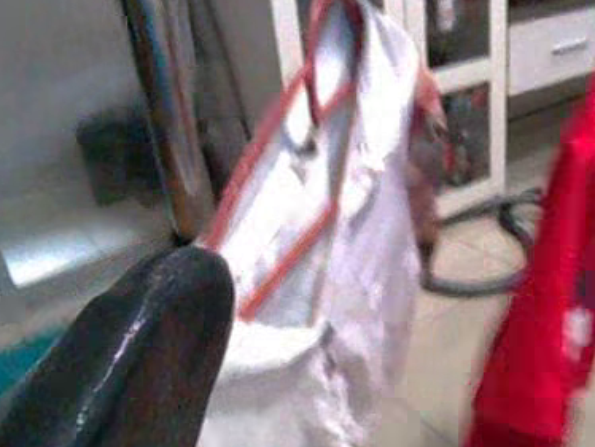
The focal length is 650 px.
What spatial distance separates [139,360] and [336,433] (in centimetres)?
29.1

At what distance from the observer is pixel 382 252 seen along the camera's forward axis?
0.383 m

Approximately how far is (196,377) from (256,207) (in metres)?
0.228

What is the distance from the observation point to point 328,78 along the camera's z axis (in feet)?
1.125

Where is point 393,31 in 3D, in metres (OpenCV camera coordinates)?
(0.057, -0.113, 0.378)

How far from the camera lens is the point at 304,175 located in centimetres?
33.1

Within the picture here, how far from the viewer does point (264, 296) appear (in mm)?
314

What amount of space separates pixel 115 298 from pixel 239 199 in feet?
0.759

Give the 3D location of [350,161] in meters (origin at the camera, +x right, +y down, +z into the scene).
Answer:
(0.029, -0.033, 0.346)

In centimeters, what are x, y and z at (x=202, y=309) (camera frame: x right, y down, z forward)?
(-1.3, 1.2, 9.1)

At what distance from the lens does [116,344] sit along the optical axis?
0.073 m

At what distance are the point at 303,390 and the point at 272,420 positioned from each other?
2.0 cm

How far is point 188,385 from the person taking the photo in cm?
8.8

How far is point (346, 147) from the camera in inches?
13.63

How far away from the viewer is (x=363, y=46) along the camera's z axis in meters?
0.356

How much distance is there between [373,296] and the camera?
0.378 meters
